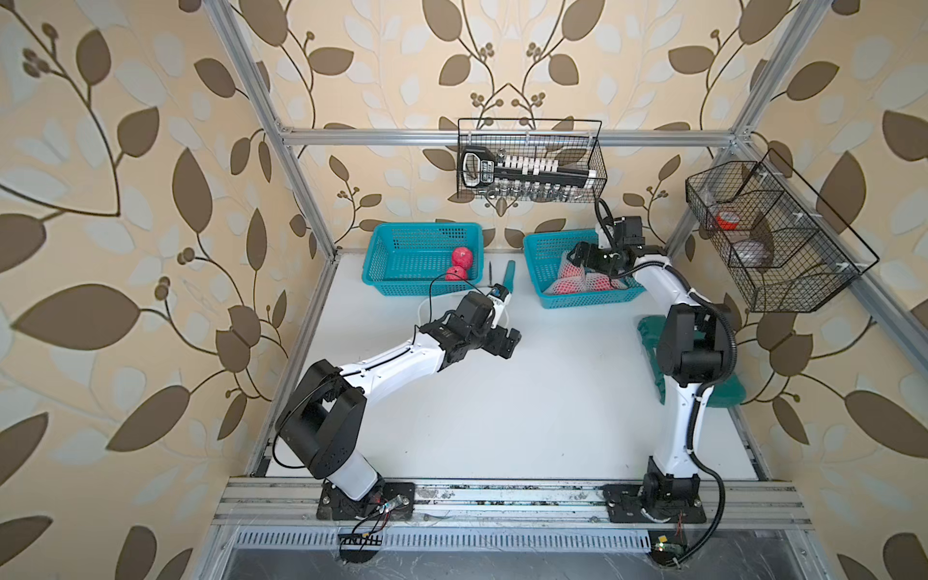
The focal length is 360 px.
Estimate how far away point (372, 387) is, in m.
0.481
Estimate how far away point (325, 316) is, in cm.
108.2
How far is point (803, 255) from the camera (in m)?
0.716
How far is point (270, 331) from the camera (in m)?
0.945
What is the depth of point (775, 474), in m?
0.829
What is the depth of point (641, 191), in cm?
108.4
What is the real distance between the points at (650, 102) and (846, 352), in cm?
67.2
